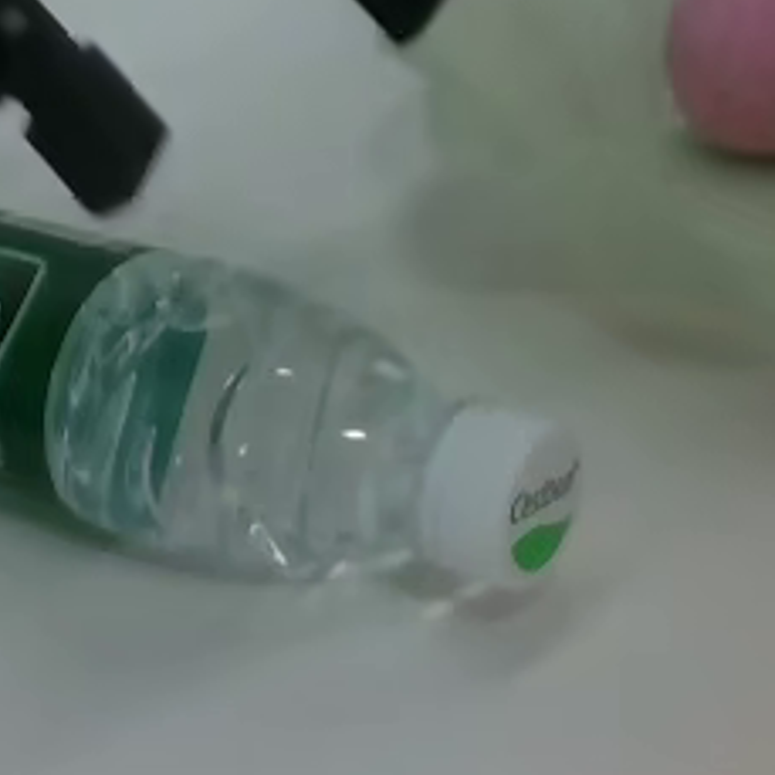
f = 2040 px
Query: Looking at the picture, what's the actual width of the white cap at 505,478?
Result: 2.9 cm
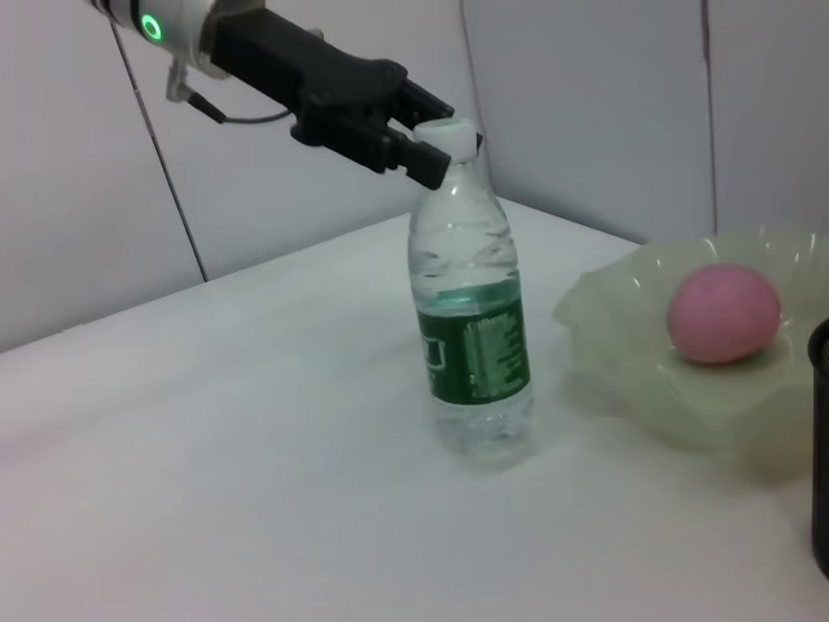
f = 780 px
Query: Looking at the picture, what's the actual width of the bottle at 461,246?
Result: 5.9 cm
